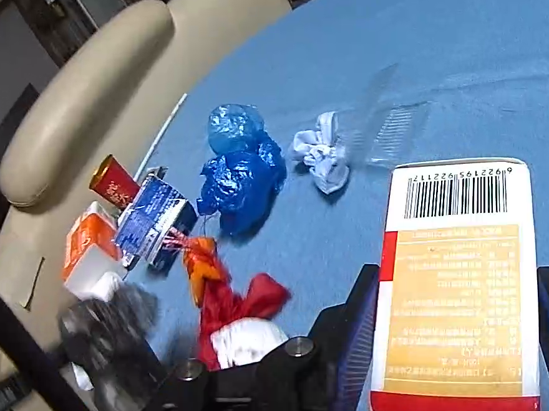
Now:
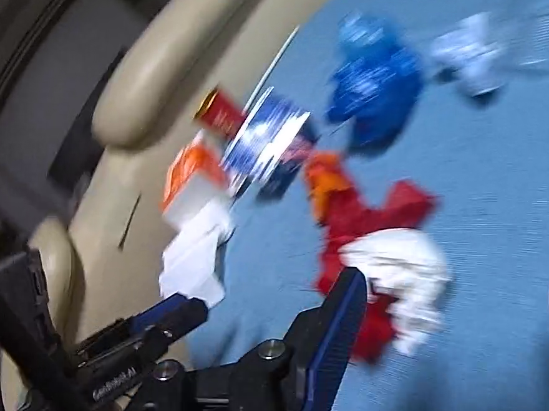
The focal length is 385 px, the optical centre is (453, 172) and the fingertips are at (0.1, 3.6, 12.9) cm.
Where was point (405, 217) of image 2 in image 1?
[261, 308]
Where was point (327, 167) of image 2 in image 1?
[200, 254]
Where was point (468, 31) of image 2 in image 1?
[319, 129]
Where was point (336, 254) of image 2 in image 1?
[208, 339]
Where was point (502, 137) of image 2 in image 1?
[347, 234]
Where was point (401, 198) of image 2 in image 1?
[258, 291]
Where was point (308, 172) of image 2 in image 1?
[185, 258]
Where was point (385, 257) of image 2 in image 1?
[242, 346]
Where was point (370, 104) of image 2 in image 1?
[233, 200]
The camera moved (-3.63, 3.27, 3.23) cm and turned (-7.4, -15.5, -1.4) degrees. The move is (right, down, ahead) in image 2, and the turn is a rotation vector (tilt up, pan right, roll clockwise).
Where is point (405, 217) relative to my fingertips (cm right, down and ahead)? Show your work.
Same point in image 1: (261, 308)
Lens distortion: too large to triangulate
Estimated depth ≈ 24.3 cm
Right of the camera = (x - centre x) · depth / focal length = (405 - 453) · 24.3 / 385 = -3.0 cm
Down from the camera = (y - centre y) · depth / focal length = (217 - 172) · 24.3 / 385 = 2.8 cm
From the fingertips = (right, down, depth) - fingertips = (-3.0, 2.8, 24.3) - (0.1, 3.6, 12.9) = (-3.1, -0.8, 11.4) cm
Would closing now pinch that exact spot? no
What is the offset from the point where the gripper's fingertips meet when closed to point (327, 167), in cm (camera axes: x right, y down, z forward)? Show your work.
Same point in image 1: (200, 254)
Lens distortion: too large to triangulate
Estimated depth ≈ 30.8 cm
Right of the camera ≈ -10.5 cm
Down from the camera ≈ -0.5 cm
From the fingertips = (right, down, depth) - fingertips = (-10.5, -0.5, 30.8) - (0.1, 3.6, 12.9) = (-10.6, -4.1, 17.9) cm
Would closing now pinch that exact spot? no
